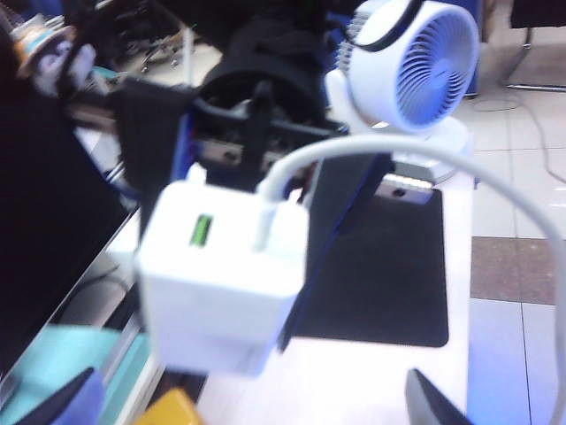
find the forward offset of the white adapter from the fingertips along the gripper's axis
A rough figure will do.
Answer:
~20 millimeters
how far to strafe and how far to raise or lower to aim at the white adapter
A rough figure will do.
Answer:
left by 10 millimeters, up by 7 millimeters
